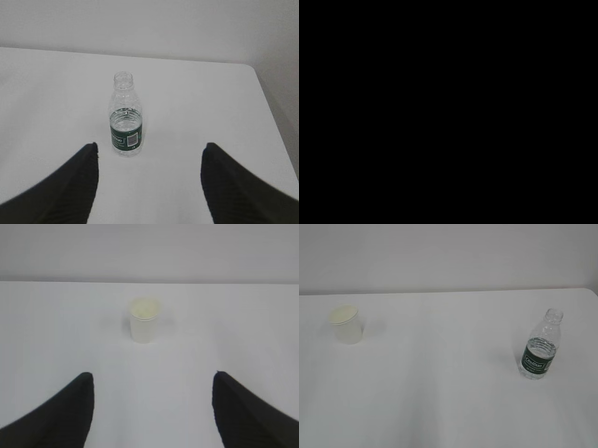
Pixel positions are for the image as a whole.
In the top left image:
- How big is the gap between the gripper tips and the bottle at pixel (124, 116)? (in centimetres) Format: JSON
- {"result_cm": 26.3}
